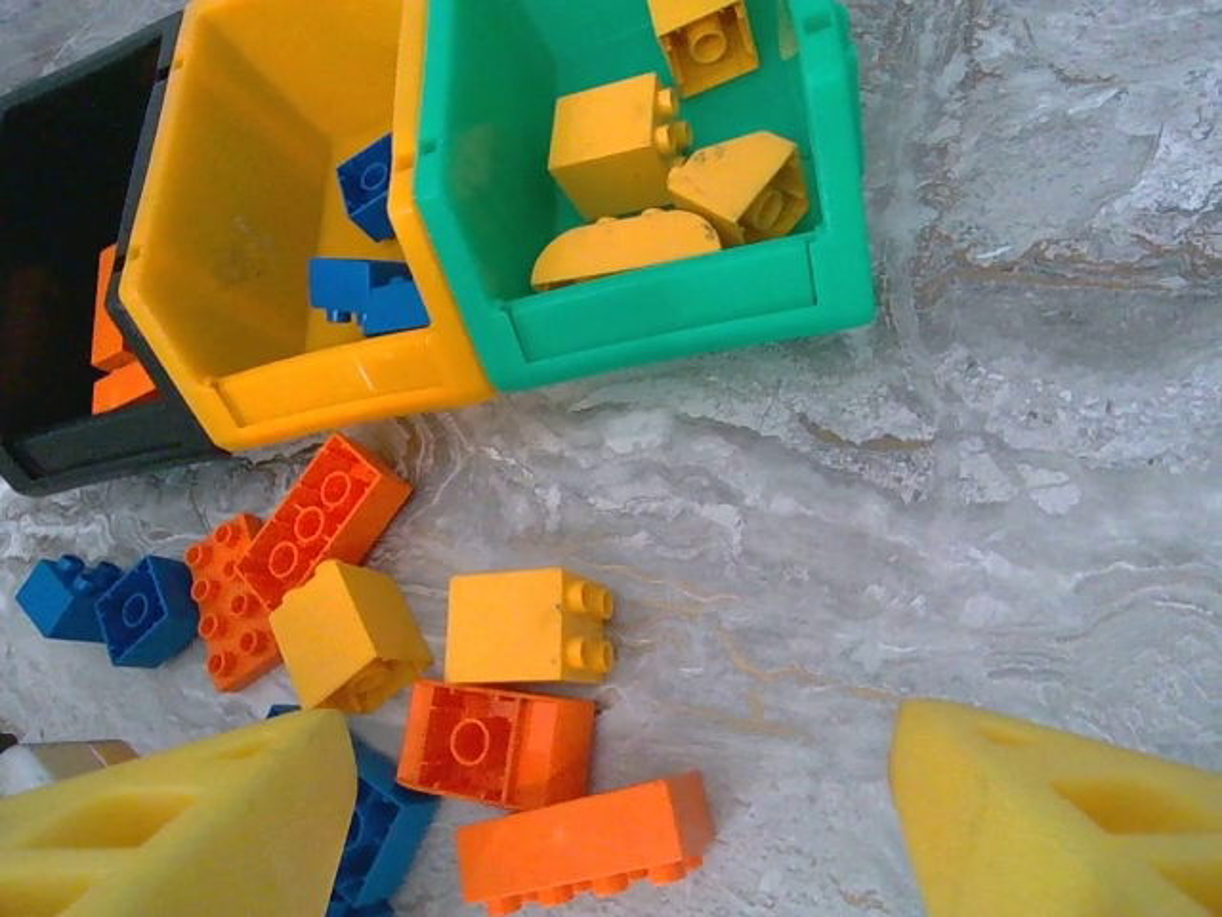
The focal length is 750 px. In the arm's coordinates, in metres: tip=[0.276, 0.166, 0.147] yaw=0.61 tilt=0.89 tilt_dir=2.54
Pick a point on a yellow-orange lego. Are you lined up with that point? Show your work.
Yellow-orange lego: at (350, 639)
Going straight down, the gripper lands at: (809, 745)
Offset right in the picture ≈ -0.134 m
Offset up in the picture ≈ 0.034 m
Picture right, in the arm's axes = (cos(yaw), sin(yaw)) = (cos(0.61), sin(0.61)) = (0.820, 0.573)
Picture up, in the arm's axes = (-sin(yaw), cos(yaw)) = (-0.573, 0.820)
Move = offset right * picture right + offset up * picture up = -0.134 * (0.820, 0.573) + 0.034 * (-0.573, 0.820) = (-0.129, -0.049) m
Target = tip + move = (0.276, 0.166) + (-0.129, -0.049) = (0.147, 0.117) m
Length of the move = sqrt((-0.129)^2 + (-0.049)^2) = 0.138 m
Lined up (within 0.02 m)? 0.138 >= 0.02, so no
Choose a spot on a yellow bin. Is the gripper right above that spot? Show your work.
Yellow bin: at (281, 85)
Going straight down, the gripper lands at: (809, 745)
Offset right in the picture ≈ -0.191 m
Offset up in the picture ≈ 0.276 m
Picture right, in the arm's axes = (cos(yaw), sin(yaw)) = (cos(0.61), sin(0.61)) = (0.820, 0.573)
Picture up, in the arm's axes = (-sin(yaw), cos(yaw)) = (-0.573, 0.820)
Move = offset right * picture right + offset up * picture up = -0.191 * (0.820, 0.573) + 0.276 * (-0.573, 0.820) = (-0.315, 0.117) m
Target = tip + move = (0.276, 0.166) + (-0.315, 0.117) = (-0.039, 0.283) m
Length of the move = sqrt((-0.315)^2 + 0.117^2) = 0.336 m
Lined up (within 0.02 m)? 0.336 >= 0.02, so no
